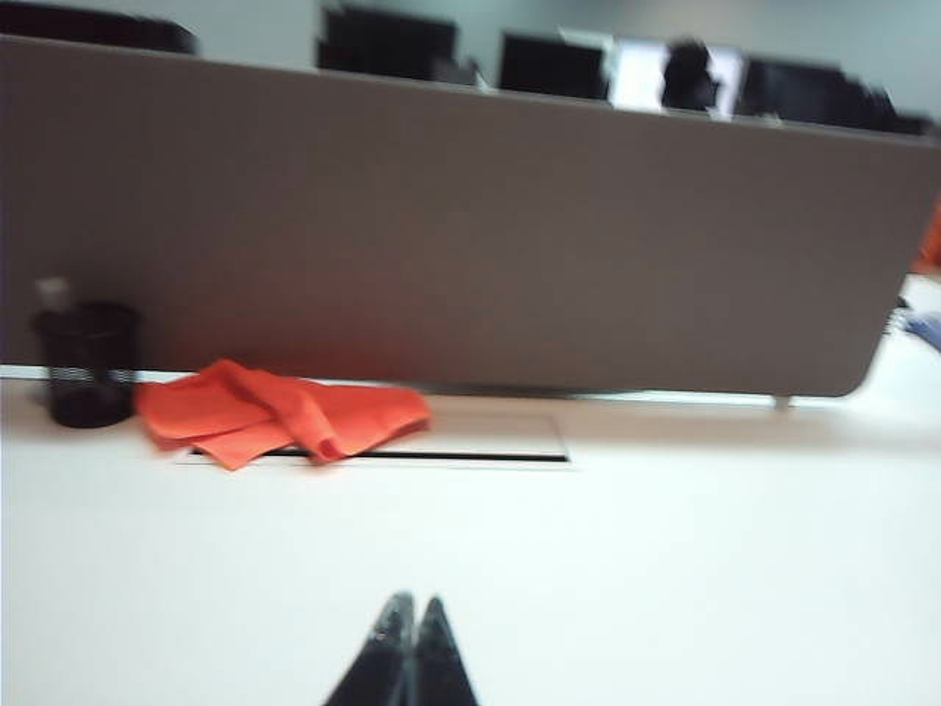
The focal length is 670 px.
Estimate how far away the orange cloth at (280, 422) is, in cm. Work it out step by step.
Physical size: about 26.9 cm
Opposite edges: (135, 399), (385, 439)
Size in pixels = sqrt((385 - 135)^2 + (439 - 399)^2) = 253 px
Depth = focal length * physical size / size in pixels = 670 * 26.9 / 253 = 71.2 cm
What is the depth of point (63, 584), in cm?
48.5
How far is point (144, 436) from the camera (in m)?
0.672
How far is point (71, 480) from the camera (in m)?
0.597
